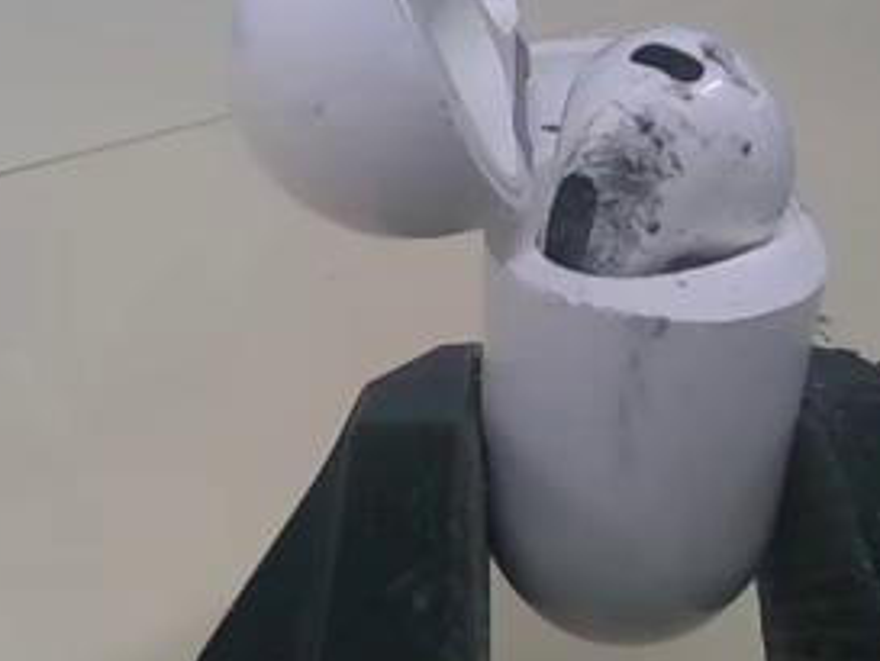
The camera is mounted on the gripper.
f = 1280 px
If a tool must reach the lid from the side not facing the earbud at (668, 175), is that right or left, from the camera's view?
Left
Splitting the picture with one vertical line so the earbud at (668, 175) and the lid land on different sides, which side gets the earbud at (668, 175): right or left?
Right
